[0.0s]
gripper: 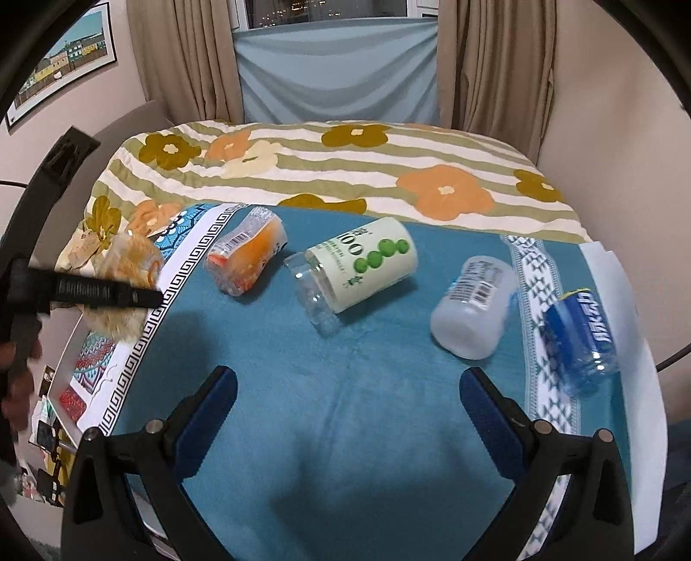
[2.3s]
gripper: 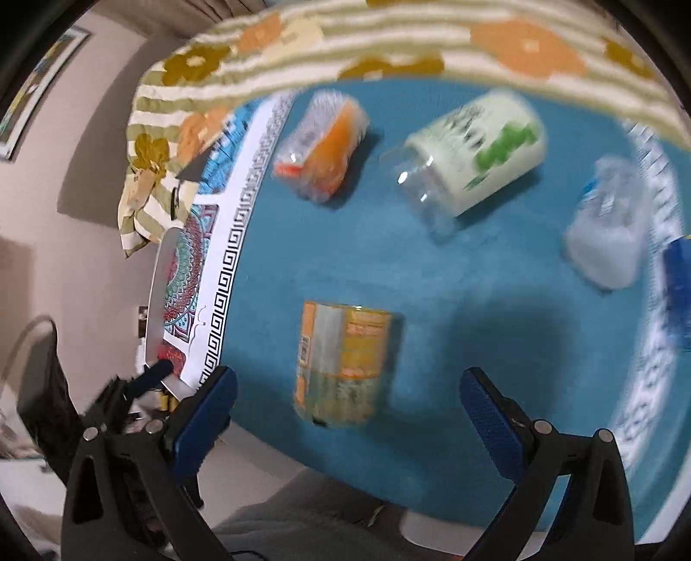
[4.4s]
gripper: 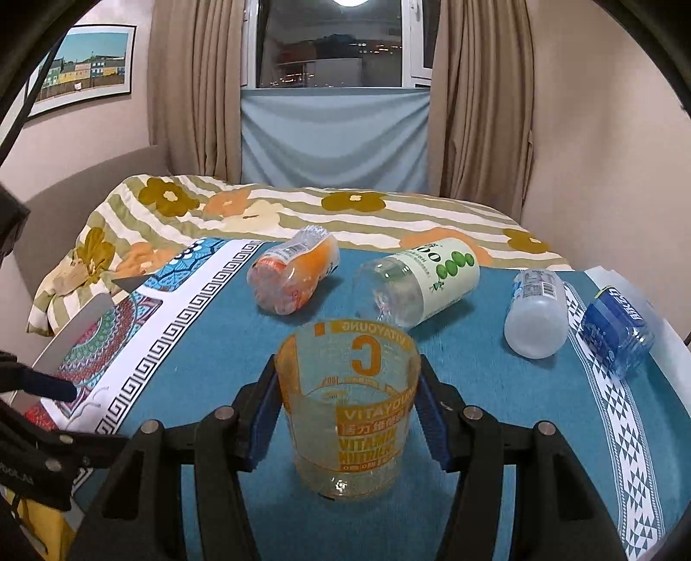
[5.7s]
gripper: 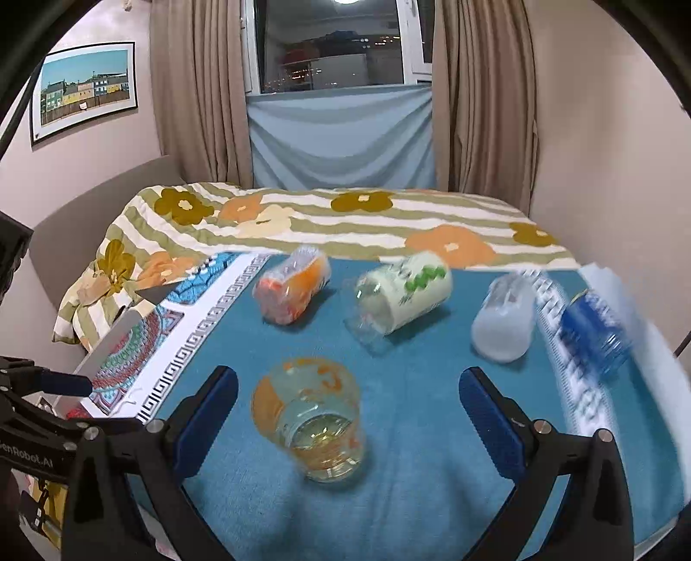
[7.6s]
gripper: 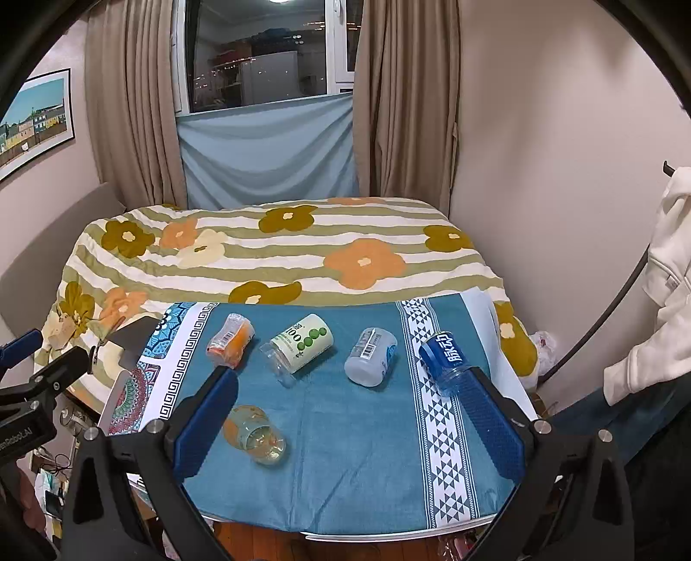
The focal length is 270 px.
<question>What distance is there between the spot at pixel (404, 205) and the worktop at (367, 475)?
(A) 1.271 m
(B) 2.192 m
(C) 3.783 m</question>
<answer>A</answer>
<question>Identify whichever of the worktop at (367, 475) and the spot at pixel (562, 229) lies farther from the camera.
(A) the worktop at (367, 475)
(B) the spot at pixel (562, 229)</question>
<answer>B</answer>
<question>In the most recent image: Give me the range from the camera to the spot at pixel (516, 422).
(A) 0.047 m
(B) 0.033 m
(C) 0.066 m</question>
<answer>C</answer>
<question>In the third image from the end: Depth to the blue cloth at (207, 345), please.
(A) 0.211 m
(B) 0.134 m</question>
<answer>A</answer>
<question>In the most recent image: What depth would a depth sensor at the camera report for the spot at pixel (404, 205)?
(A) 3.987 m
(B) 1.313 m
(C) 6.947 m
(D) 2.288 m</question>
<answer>B</answer>
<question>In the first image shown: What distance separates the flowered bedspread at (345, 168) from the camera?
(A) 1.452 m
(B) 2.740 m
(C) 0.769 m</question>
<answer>C</answer>
